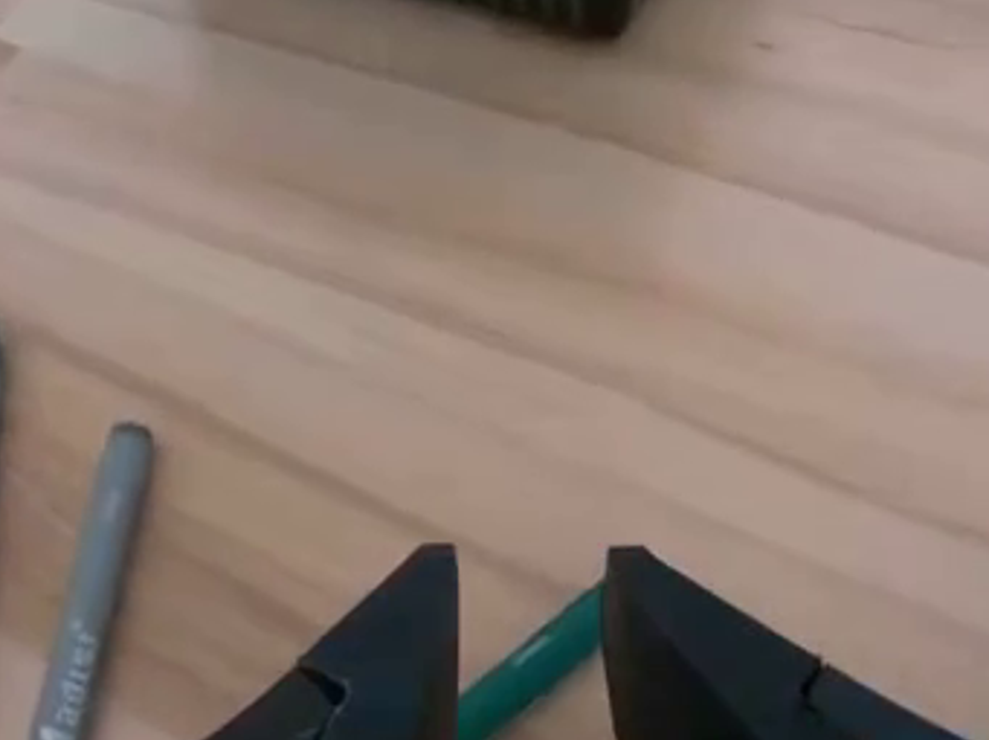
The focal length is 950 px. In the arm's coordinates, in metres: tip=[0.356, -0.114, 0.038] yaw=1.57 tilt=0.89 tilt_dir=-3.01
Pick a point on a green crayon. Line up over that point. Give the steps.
Green crayon: at (526, 668)
Spot straight below the gripper: (565, 676)
Offset right in the picture ≈ -0.006 m
Offset up in the picture ≈ 0.001 m
Picture right, in the arm's axes = (cos(yaw), sin(yaw)) = (cos(1.57), sin(1.57)) = (0.001, 1.000)
Picture up, in the arm's axes = (-sin(yaw), cos(yaw)) = (-1.000, 0.001)
Move = offset right × picture right + offset up × picture up = -0.006 × (0.001, 1.000) + 0.001 × (-1.000, 0.001) = (-0.001, -0.006) m
Target = tip + move = (0.356, -0.114) + (-0.001, -0.006) = (0.355, -0.120) m
Length of the move = √((-0.001)² + (-0.006)²) = 0.006 m
Lined up before the move (within 0.02 m)? 0.006 < 0.02, so yes
